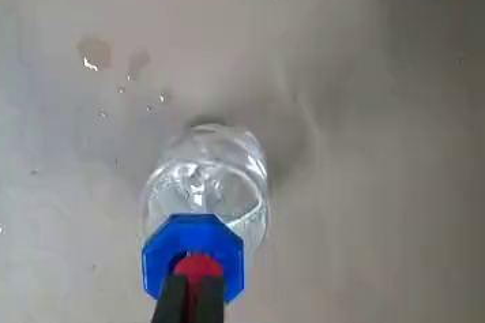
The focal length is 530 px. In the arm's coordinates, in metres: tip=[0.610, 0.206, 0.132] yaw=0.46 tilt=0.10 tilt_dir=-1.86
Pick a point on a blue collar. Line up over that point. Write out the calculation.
Blue collar: at (190, 247)
Spot straight below the gripper: (225, 175)
Error right in the image ≈ -0.004 m
Error up in the image ≈ 0.008 m, after correcting for the viewing angle (in raw pixels, the point is below the landing spot)
Image right, in the arm's axes = (cos(yaw), sin(yaw)) = (cos(0.46), sin(0.46)) = (0.896, 0.444)
Image up, in the arm's axes = (-sin(yaw), cos(yaw)) = (-0.444, 0.896)
Move = error right × image right + error up × image up = -0.004 × (0.896, 0.444) + 0.008 × (-0.444, 0.896) = (-0.007, 0.005) m
New position = tip + move = (0.610, 0.206) + (-0.007, 0.005) = (0.603, 0.211) m
Distance to move = √((-0.007)² + 0.005²) = 0.009 m
Lined up before the move (within 0.02 m)? 0.009 < 0.02, so yes
